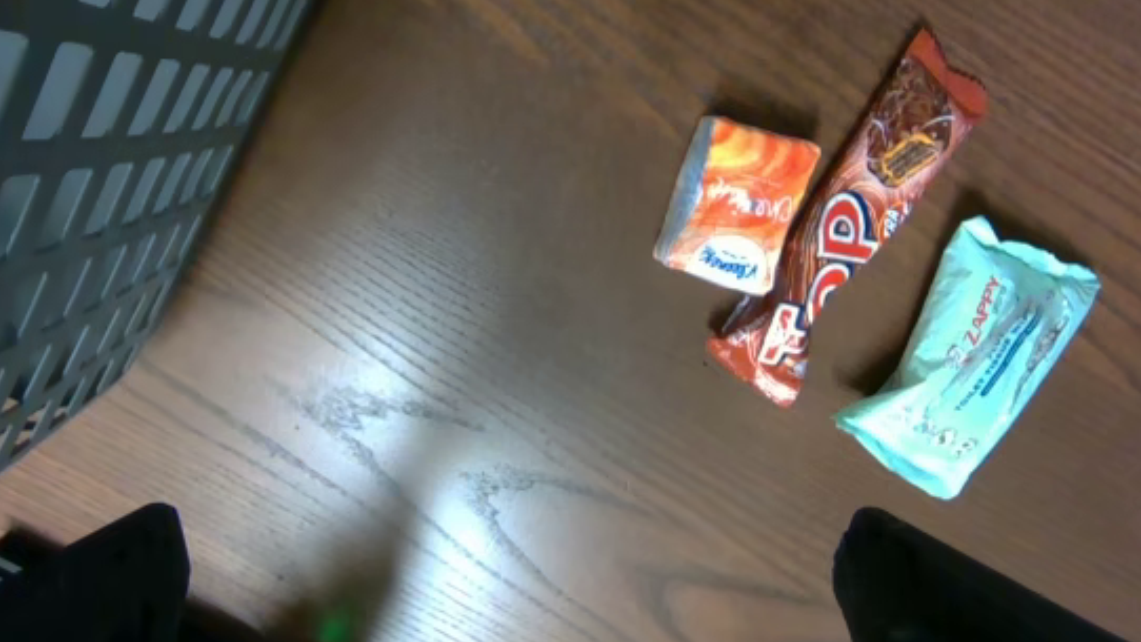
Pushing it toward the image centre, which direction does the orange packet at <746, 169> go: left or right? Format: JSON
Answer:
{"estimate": "left"}
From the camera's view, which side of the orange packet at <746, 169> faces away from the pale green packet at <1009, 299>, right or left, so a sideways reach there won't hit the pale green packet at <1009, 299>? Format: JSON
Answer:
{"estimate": "left"}
